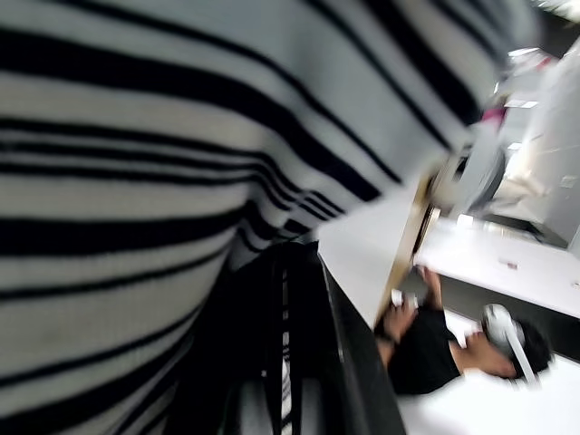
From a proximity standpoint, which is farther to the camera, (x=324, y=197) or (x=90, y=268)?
(x=324, y=197)

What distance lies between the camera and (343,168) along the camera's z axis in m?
0.070

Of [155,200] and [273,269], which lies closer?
[155,200]

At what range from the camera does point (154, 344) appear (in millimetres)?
60

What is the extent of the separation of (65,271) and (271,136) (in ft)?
0.155

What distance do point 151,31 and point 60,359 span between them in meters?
0.058

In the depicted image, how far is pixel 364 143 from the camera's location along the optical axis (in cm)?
6.7

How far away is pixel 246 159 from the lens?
0.062 metres

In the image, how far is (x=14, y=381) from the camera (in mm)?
45

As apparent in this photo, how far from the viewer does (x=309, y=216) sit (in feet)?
0.270

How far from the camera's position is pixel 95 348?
0.053 m

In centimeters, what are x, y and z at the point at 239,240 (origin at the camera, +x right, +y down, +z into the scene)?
(-1.3, 0.2, 7.5)

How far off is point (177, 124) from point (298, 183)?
0.103ft

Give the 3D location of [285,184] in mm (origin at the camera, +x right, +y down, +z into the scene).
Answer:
(-1, -12, 70)

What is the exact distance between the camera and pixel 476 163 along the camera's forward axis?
51.0 centimetres

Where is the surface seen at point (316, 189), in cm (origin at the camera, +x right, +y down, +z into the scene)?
(0.8, -1.2, 7.4)

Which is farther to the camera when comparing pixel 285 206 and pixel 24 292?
pixel 285 206

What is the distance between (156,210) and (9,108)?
0.025 metres

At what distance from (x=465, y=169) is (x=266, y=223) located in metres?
0.568

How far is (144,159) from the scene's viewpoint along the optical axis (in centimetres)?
5.1

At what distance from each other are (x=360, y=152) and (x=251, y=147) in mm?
27
